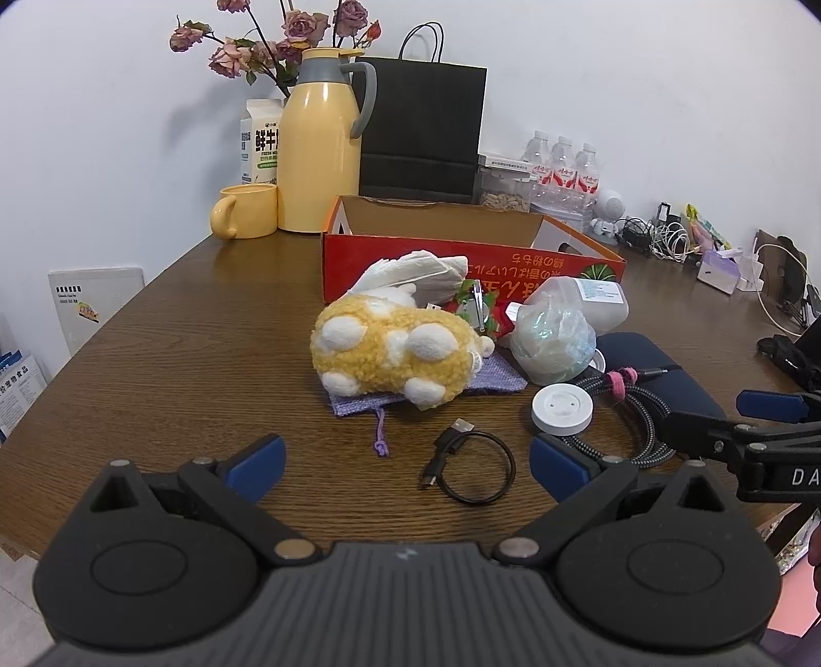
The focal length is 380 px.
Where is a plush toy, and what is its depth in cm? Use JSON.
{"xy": [372, 341], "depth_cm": 20.9}
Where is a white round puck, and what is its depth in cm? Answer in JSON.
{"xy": [563, 408], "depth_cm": 22.3}
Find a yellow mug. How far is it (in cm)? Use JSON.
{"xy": [243, 212], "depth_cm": 52.2}
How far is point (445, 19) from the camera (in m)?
0.597
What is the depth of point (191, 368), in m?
0.259
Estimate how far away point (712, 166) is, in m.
0.753
